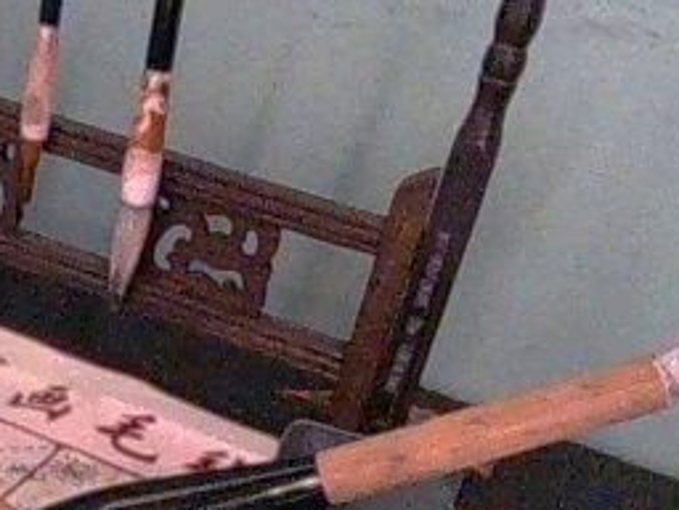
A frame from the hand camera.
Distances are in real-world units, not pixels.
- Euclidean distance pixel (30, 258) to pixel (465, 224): 15.2 cm
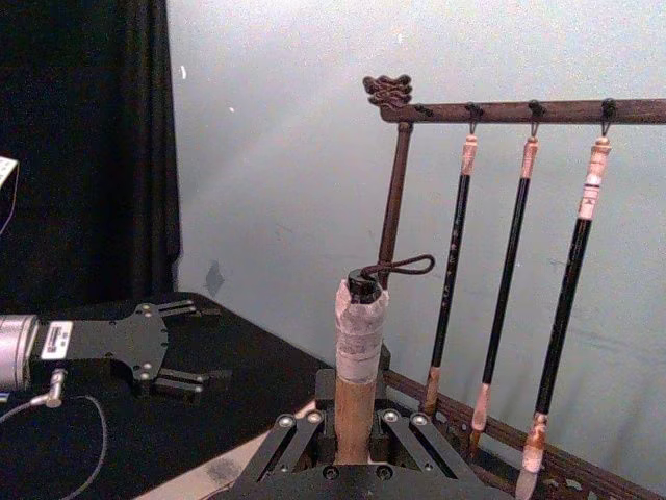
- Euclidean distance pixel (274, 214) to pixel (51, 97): 51.5 cm
